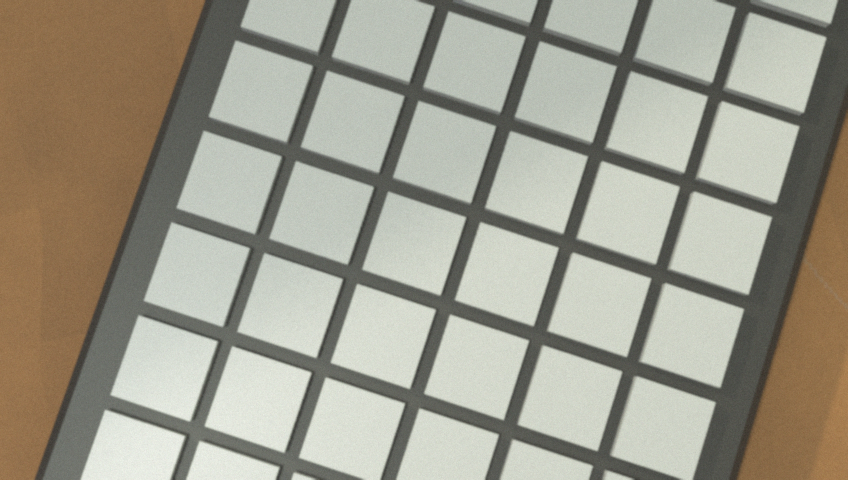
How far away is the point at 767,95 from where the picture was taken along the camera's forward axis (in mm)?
257

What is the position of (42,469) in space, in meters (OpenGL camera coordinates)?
(-0.074, -0.044, -0.250)

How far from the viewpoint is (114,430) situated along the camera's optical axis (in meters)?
0.247

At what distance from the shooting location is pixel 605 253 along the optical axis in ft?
0.839

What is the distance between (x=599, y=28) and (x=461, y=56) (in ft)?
0.092

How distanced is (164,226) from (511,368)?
0.073 meters

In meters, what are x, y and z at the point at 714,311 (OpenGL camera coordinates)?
(0.057, -0.014, -0.252)

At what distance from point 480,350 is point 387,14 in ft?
0.226

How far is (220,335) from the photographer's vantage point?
0.252 m

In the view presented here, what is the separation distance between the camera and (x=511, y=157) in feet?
0.834

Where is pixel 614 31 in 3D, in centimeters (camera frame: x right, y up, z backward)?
(3.8, 4.1, -25.7)

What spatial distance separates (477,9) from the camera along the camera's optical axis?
26.0cm

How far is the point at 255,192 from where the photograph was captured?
0.828ft

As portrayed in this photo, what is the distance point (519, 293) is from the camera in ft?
0.826

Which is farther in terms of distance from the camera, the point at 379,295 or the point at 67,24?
the point at 67,24

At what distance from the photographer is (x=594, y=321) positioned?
251 mm

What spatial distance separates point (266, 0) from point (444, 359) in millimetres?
79

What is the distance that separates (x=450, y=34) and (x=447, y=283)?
0.049 metres

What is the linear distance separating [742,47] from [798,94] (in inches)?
0.57
